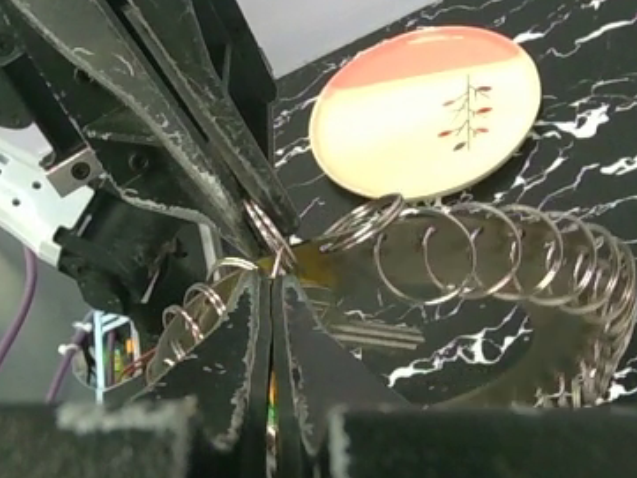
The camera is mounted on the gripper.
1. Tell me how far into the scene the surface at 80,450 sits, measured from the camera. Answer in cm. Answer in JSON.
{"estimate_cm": 3.6}
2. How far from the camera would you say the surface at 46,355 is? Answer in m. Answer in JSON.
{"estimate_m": 0.627}
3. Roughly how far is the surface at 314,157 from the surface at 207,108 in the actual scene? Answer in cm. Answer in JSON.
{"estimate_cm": 50.2}
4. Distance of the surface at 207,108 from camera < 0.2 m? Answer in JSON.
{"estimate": true}
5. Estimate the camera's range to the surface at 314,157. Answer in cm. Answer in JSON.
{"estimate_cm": 65.4}
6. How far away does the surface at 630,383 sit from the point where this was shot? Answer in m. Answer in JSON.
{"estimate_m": 0.446}
